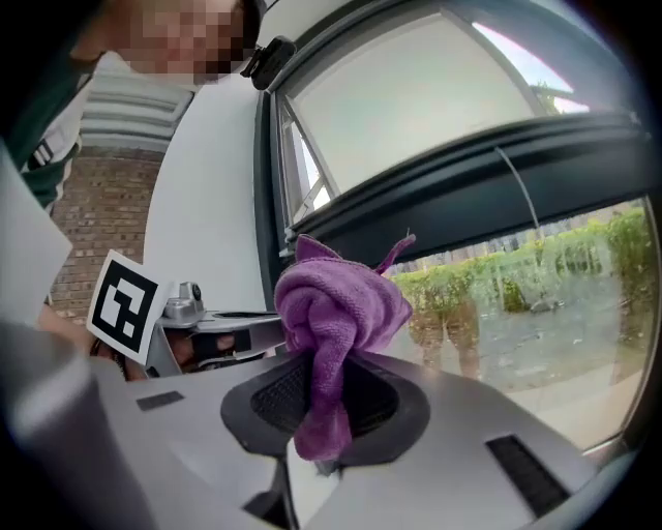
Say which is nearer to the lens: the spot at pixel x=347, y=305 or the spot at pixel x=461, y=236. spot at pixel x=347, y=305
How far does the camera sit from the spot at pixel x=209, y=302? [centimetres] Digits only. 25.6
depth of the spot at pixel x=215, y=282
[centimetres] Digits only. 27.3
